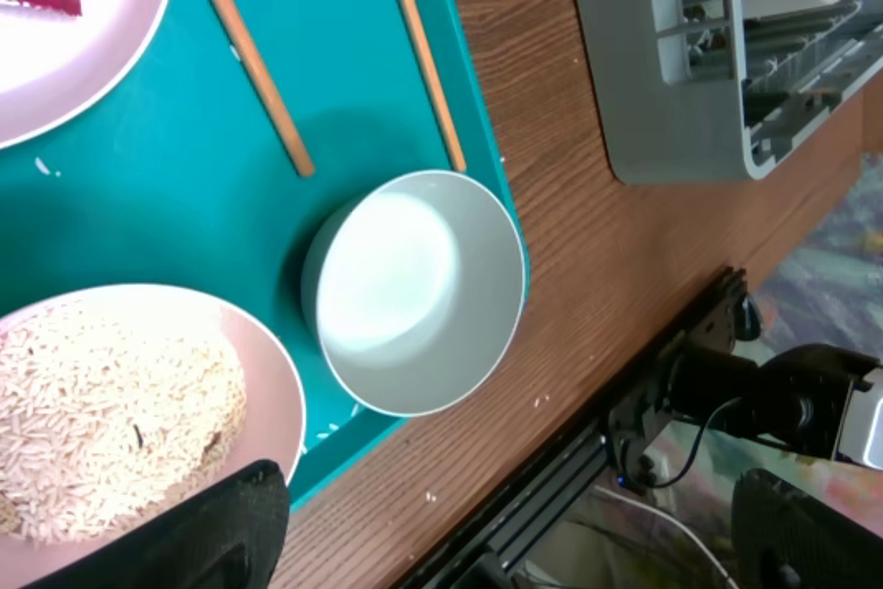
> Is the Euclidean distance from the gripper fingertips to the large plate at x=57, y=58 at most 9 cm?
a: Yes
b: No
b
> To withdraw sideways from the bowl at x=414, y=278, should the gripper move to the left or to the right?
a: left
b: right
b
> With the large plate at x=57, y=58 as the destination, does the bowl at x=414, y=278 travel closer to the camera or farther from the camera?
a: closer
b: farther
a
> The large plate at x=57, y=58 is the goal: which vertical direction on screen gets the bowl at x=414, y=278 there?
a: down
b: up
b
